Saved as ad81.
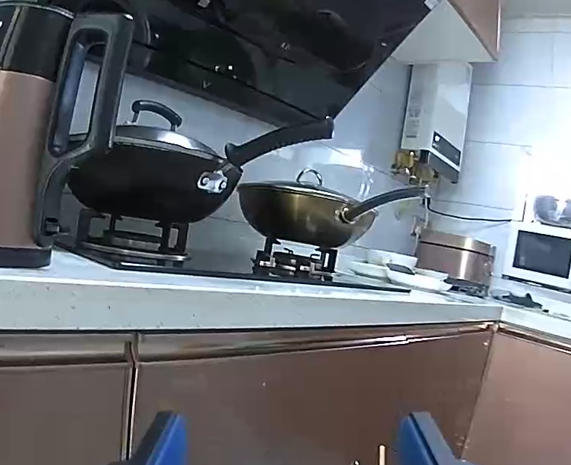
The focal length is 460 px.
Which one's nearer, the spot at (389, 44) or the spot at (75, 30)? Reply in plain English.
The spot at (75, 30) is closer to the camera.

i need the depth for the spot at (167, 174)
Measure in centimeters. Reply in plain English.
It's 64.7 centimeters away.

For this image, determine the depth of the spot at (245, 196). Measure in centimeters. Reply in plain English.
Close to 99.4 centimeters.

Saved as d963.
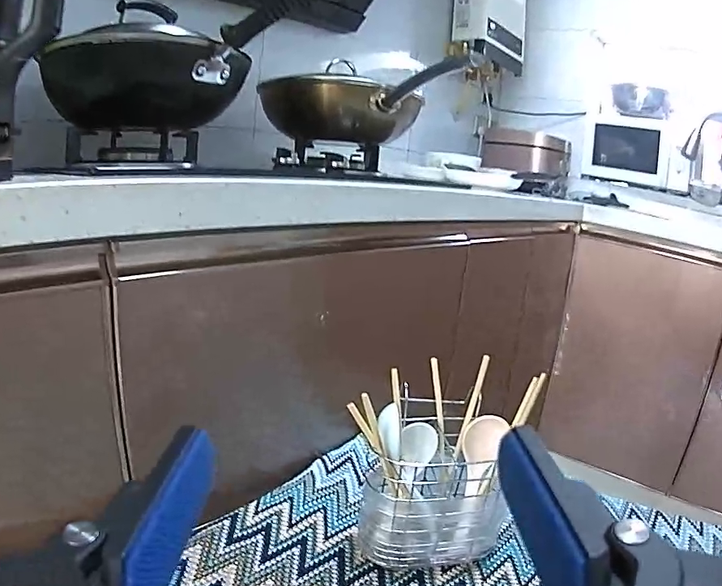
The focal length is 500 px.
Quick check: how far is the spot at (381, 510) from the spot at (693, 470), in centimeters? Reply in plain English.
Roughly 111.5 centimeters in a straight line.

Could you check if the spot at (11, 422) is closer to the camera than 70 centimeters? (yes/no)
Yes.

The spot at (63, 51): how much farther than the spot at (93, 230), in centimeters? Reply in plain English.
13.9 centimeters more distance.

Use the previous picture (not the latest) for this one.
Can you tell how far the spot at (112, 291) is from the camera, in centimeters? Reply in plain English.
39.7 centimeters, roughly.

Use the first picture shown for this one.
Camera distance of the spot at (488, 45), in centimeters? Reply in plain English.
Roughly 137.8 centimeters.

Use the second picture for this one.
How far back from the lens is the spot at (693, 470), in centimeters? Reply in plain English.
Its depth is about 104.9 centimeters.

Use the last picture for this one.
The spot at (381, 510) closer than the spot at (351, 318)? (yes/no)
Yes.

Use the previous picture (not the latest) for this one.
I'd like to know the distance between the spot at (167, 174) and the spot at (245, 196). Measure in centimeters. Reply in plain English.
Best guess: 35.7 centimeters.

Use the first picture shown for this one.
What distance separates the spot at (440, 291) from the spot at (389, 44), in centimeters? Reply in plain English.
68.0 centimeters

